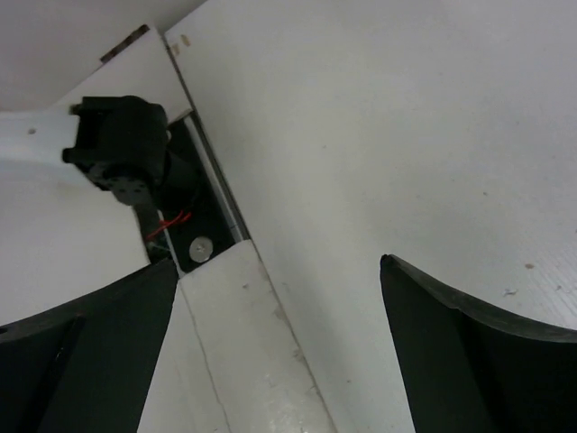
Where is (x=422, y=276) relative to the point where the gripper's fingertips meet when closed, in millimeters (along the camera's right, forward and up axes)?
(48, -33, 0)

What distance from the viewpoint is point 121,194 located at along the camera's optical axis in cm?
33.7

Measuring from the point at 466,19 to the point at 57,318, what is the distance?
0.44 m

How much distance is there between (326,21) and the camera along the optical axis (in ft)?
1.41

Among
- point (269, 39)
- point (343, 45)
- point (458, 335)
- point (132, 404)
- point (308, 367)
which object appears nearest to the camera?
point (458, 335)

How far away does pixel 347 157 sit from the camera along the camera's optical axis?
36.8 centimetres

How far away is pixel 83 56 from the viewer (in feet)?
1.76

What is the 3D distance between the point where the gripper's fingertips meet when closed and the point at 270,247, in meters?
0.22

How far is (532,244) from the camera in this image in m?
0.29

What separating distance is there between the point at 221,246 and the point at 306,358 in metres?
0.15

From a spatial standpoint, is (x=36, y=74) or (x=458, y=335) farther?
(x=36, y=74)

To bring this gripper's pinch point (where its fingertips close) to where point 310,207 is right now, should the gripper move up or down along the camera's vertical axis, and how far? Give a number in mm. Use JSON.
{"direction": "up", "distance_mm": 32}

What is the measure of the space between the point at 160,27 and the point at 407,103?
1.356 ft

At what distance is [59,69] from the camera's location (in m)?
0.54

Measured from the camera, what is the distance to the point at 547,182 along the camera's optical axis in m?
0.30

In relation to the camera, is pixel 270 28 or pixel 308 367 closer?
pixel 308 367

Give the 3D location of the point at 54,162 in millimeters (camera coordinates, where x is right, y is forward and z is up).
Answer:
(-199, 298, 48)

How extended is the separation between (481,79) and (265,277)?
11.26 inches

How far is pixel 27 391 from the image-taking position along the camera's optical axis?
66mm

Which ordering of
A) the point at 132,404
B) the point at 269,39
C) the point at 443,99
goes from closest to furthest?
1. the point at 132,404
2. the point at 443,99
3. the point at 269,39

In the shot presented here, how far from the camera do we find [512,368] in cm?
6.1

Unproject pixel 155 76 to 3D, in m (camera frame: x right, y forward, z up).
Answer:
(-0.193, 0.507, 0.204)

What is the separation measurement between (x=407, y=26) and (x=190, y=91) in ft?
0.92

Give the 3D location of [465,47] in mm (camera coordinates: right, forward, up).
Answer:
(178, 357, 174)

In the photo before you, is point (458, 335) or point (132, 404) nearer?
point (458, 335)

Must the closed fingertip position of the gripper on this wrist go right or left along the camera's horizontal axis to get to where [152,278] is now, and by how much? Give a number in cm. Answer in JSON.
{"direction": "left", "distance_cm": 4.3}

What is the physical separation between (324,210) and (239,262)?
0.339ft
